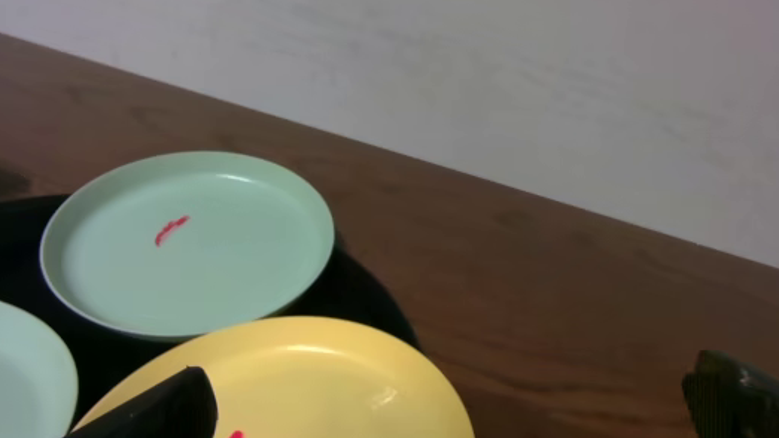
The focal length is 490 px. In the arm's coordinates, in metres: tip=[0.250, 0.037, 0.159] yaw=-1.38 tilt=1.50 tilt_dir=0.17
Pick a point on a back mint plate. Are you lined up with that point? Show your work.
Back mint plate: at (186, 245)
Where the gripper would land if it went straight down: below the picture
Offset right in the picture: about -0.153 m
Offset up in the picture: about 0.227 m
Picture right, in the arm's axes = (cos(yaw), sin(yaw)) = (cos(-1.38), sin(-1.38)) = (0.190, -0.982)
Picture up, in the arm's axes = (-sin(yaw), cos(yaw)) = (0.982, 0.190)
Move = offset right * picture right + offset up * picture up = -0.153 * (0.190, -0.982) + 0.227 * (0.982, 0.190) = (0.194, 0.193) m
New position = tip + move = (0.250, 0.037) + (0.194, 0.193) = (0.444, 0.230) m
Length of the move = sqrt(0.194^2 + 0.193^2) = 0.274 m
Lined up (within 0.02 m)? 0.274 >= 0.02, so no
